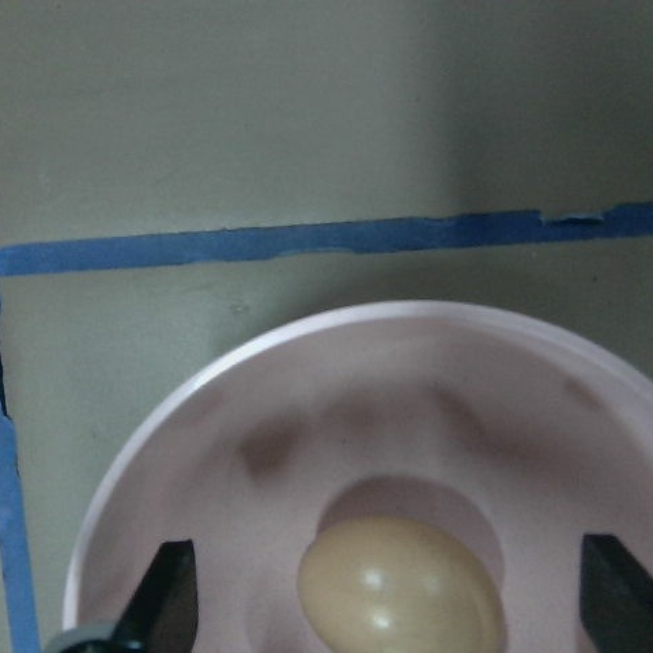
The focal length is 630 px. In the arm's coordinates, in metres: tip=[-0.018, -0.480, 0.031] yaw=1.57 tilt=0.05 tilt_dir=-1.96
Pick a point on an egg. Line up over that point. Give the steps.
Egg: pixel (399, 592)
Where the gripper would land: (382, 540)
Error right in the picture: about 0.004 m
Error up in the picture: about -0.011 m
Picture right, in the arm's axes = (cos(yaw), sin(yaw)) = (cos(1.57), sin(1.57)) = (0.001, 1.000)
Picture up, in the arm's axes = (-sin(yaw), cos(yaw)) = (-1.000, 0.001)
Move = error right * picture right + error up * picture up = 0.004 * (0.001, 1.000) + (-0.011) * (-1.000, 0.001) = (0.011, 0.004) m
Goal = tip + move = (-0.018, -0.480) + (0.011, 0.004) = (-0.007, -0.476) m
Distance to move = sqrt(0.011^2 + 0.004^2) = 0.012 m
Lined up to begin with (within 0.02 m)? 0.012 < 0.02, so yes
